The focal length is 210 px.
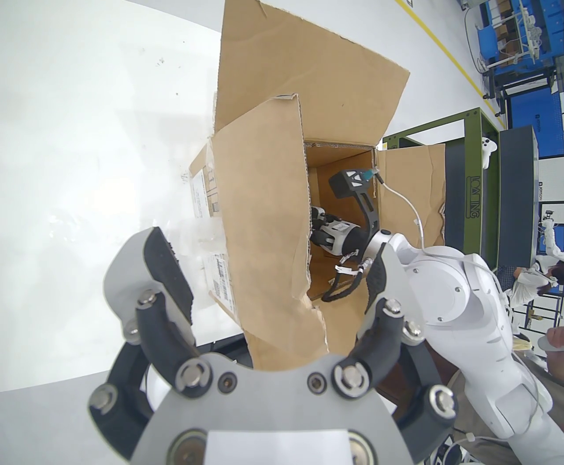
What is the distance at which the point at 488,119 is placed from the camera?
0.766 meters

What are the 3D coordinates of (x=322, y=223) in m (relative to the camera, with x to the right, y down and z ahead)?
(0.088, -0.020, 0.374)

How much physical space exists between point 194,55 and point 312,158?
0.285 m

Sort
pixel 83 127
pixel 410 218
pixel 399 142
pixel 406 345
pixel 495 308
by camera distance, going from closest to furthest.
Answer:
pixel 406 345, pixel 495 308, pixel 83 127, pixel 410 218, pixel 399 142

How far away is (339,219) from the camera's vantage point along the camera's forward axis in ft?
1.260

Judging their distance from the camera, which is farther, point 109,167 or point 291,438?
point 109,167

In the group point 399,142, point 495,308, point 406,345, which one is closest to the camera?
point 406,345

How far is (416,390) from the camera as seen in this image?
0.069 metres

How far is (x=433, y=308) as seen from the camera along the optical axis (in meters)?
0.238

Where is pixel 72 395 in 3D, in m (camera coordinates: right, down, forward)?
(-0.310, 0.246, 0.289)

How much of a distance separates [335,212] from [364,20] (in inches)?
84.85

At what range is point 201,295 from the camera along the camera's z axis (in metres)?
0.392

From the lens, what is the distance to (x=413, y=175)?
38.7 centimetres

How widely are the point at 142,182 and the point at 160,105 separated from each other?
0.435 feet

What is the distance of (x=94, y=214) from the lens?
0.980 feet

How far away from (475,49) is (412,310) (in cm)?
547.8

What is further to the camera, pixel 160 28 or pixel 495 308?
pixel 160 28

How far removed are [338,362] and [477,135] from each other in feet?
3.611

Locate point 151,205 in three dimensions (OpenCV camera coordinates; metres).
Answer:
(-0.200, -0.049, 0.339)

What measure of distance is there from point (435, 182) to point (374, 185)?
114mm

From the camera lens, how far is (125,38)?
0.304m

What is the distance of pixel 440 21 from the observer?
244.5 centimetres

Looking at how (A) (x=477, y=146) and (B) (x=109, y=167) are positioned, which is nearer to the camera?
(B) (x=109, y=167)
